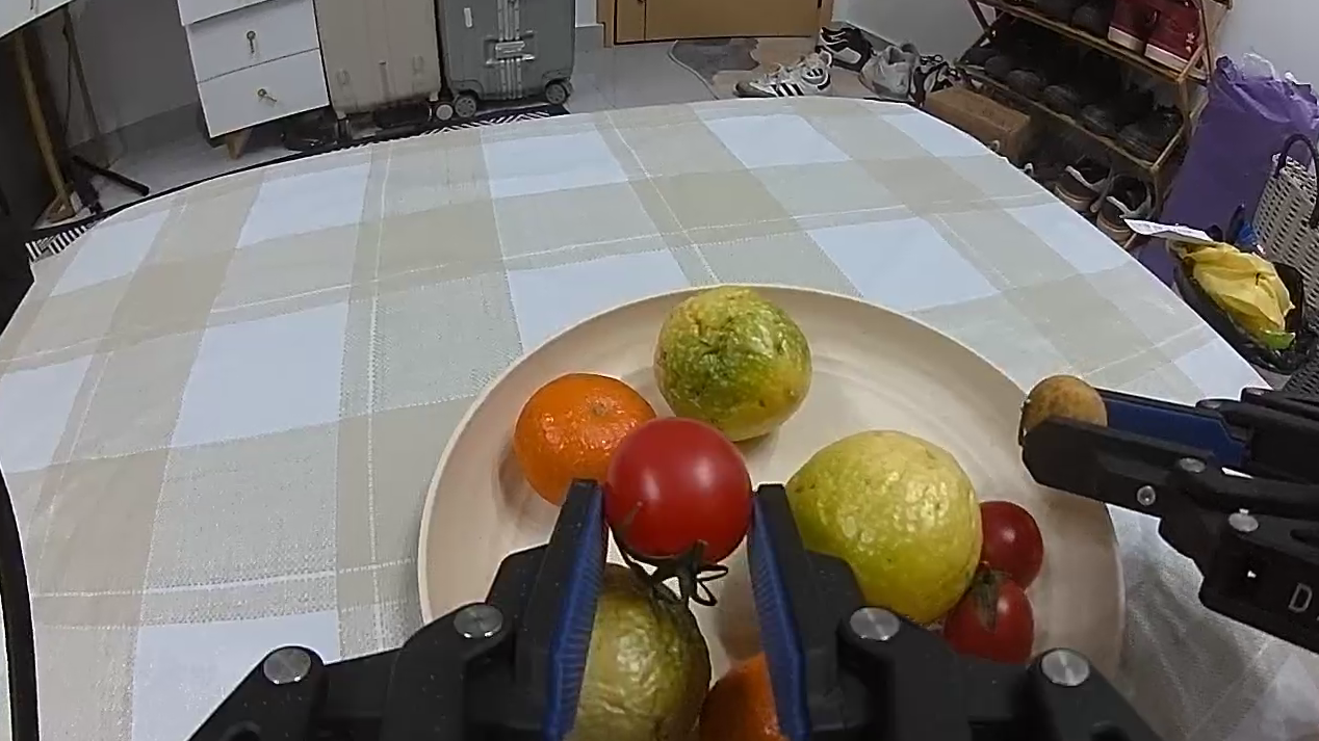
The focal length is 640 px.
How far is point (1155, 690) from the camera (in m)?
0.155
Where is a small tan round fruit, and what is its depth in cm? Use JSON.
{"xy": [1059, 398], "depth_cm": 16.6}
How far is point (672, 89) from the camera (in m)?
1.920
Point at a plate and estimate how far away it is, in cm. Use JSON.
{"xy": [886, 370], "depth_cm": 27.2}
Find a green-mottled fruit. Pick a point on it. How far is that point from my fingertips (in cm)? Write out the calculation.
Where the fingertips would meet: at (675, 502), depth ≈ 13.1 cm
Green-mottled fruit: at (730, 365), depth ≈ 21.4 cm
Forward = object depth - fingertip depth = 21.4 - 13.1 = 8.3 cm
Right of the fingertips ≈ 1.8 cm
Down from the fingertips ≈ -2.5 cm
Distance = √(forward² + right² + down²) = √(8.3² + 1.8² + (-2.5)²) = 8.9 cm
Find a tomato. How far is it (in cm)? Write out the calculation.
Location: (678, 487)
Opposite edges: (605, 483), (751, 494)
Size in pixels = √((751 - 605)² + (494 - 483)²) = 146 px
Physical size ≈ 2.8 cm
Distance = focal length · physical size / size in pixels = 640 · 2.8 / 146 = 12.3 cm
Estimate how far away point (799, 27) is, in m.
2.702
